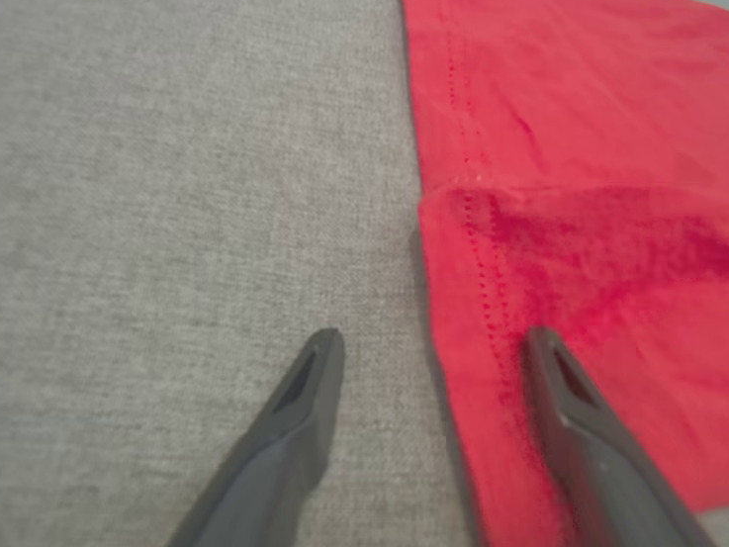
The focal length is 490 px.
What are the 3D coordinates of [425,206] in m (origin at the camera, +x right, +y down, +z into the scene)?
(0.015, -0.016, 0.114)

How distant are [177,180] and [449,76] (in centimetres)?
8.5

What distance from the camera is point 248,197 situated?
113 millimetres

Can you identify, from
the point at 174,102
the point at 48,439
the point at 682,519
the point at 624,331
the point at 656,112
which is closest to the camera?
the point at 682,519

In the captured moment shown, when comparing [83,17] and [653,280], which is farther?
[83,17]

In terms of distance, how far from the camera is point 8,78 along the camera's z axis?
0.125 m

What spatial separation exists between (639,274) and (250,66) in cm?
11.6

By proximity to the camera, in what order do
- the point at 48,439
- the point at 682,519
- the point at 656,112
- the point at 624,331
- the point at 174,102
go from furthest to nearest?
the point at 656,112
the point at 174,102
the point at 624,331
the point at 48,439
the point at 682,519

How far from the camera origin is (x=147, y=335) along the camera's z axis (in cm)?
9.2

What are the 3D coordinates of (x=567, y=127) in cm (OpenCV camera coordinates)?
(6.2, -4.5, 14.1)

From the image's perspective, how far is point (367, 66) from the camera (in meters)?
0.149

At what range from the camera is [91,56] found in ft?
0.437

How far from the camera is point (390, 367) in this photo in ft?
0.310

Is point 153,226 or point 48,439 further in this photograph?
point 153,226

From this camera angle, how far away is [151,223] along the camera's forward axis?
0.347ft

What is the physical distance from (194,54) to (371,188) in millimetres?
63

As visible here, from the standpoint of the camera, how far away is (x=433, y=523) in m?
0.080

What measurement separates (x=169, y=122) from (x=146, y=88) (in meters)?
0.013

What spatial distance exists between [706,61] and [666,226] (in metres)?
0.127

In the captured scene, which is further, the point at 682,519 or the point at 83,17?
the point at 83,17

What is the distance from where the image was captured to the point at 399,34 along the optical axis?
16.3 centimetres

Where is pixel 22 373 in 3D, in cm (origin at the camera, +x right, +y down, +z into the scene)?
(-5.5, 1.7, 8.6)

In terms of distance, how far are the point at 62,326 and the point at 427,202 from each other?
76 millimetres
